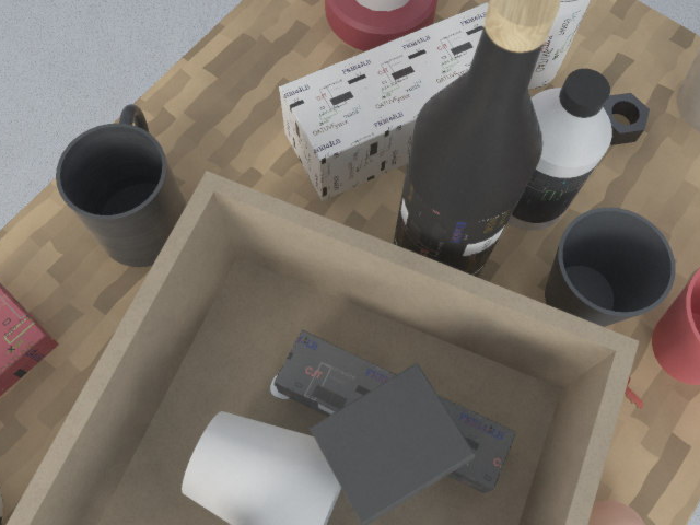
depth of the point at column 178, row 480
[meters] A rough figure will do.
0.52m
Tell me how far into the scene the nut at column 630, row 113 sits, measured from the camera. [meters] A rough figure will do.
0.64m
Which object, the point at column 326, row 435 or the mug at column 119, row 185, has more distance to the camera?
The mug at column 119, row 185
Taking depth into account, what's the distance between the nut at column 630, row 113 and the mug at column 119, row 185 in meters? A rough figure will do.
0.45m
Okay, the point at column 613, row 361 versus the point at column 191, row 125: which one's closer to the camera?
The point at column 613, row 361
Does the point at column 270, row 243 sit beyond the 0.3m mark from the camera?
Yes
Please tell me the depth of the point at column 611, row 276 as seen from the camera. [meters] A rough figure will do.
0.58m
0.8m — is the point at column 155, row 428 closer than that to the camera?
Yes
